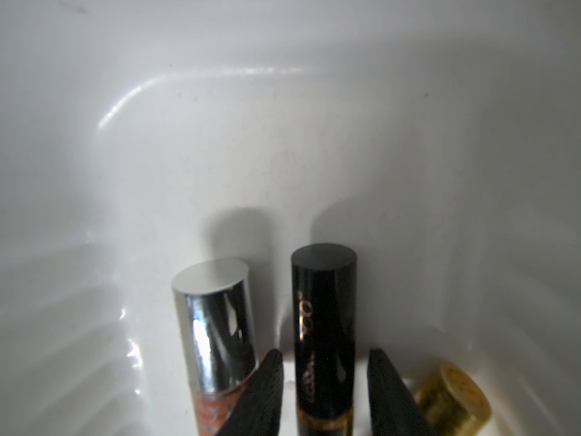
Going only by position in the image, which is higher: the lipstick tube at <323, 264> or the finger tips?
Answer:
the lipstick tube at <323, 264>
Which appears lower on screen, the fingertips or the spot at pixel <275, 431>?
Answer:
the spot at pixel <275, 431>
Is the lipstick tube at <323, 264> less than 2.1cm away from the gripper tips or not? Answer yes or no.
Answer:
no
